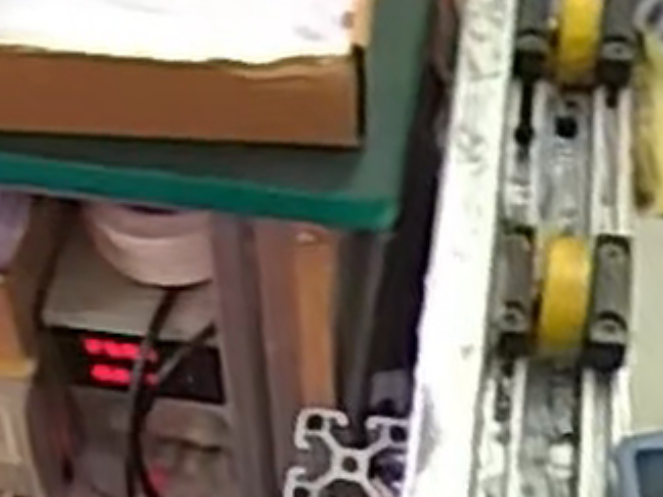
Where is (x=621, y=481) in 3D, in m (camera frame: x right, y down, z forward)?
(0.102, 0.082, 0.565)

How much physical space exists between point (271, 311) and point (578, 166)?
0.500 ft

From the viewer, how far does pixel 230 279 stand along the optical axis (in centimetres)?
81.0

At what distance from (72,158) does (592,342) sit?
0.214 m

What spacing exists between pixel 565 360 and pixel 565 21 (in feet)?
0.564

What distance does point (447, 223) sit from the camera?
590 millimetres

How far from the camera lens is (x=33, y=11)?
627mm

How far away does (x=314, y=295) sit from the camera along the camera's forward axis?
73.8 centimetres

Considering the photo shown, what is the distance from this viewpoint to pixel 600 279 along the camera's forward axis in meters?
0.610

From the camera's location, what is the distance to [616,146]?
699 millimetres

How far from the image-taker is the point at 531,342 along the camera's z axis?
1.982ft

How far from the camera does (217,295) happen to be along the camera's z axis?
82.3 cm

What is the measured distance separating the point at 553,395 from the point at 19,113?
237 millimetres

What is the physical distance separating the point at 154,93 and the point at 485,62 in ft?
0.464

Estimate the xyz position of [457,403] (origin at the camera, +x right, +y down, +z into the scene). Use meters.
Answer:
(0.043, 0.053, 0.543)

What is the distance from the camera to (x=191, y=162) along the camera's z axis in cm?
61.0

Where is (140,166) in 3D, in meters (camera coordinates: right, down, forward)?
(-0.075, -0.032, 0.611)
